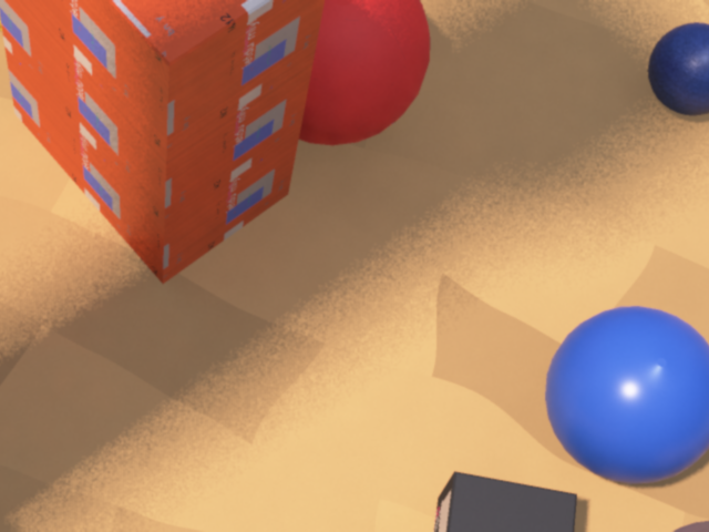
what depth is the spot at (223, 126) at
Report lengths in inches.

20.6

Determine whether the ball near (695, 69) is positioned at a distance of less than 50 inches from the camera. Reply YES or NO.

YES

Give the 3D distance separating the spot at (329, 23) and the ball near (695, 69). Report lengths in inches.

6.4

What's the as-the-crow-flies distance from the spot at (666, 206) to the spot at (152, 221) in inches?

8.9

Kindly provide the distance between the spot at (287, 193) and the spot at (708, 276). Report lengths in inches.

7.1

